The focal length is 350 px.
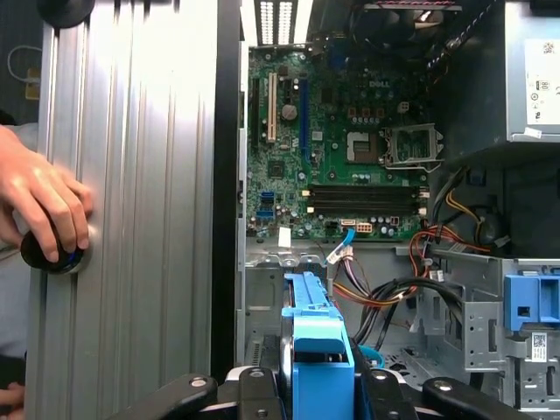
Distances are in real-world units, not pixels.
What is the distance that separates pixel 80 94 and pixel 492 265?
0.526 metres

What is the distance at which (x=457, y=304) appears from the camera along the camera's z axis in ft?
1.137

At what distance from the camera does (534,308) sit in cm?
29.1

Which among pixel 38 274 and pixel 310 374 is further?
pixel 38 274

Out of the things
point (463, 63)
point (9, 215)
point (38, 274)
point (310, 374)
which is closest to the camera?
point (310, 374)

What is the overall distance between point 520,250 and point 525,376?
181 mm

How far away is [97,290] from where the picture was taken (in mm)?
449

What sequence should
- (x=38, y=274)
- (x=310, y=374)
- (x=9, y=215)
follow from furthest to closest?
1. (x=38, y=274)
2. (x=9, y=215)
3. (x=310, y=374)

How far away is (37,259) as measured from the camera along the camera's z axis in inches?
15.73

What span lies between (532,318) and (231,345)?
254mm

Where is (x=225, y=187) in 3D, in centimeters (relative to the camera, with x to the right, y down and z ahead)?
(-4.5, -2.2, 28.3)

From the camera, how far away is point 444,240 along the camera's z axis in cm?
40.9

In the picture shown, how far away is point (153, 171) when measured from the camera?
0.456 meters

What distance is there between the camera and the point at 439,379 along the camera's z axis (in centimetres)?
10.9

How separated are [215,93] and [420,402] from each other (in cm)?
25.8

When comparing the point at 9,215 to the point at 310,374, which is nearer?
the point at 310,374

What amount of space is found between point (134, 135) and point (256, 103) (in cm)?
16.9

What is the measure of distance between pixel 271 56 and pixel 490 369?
16.43 inches

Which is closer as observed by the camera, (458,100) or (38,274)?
(458,100)

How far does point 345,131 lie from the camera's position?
44.6cm

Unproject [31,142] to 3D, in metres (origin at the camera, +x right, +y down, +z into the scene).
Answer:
(-0.449, -0.130, 0.620)

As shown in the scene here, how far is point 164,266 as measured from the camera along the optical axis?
0.452 m

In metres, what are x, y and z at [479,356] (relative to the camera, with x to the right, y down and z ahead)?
(0.172, 0.123, 0.296)
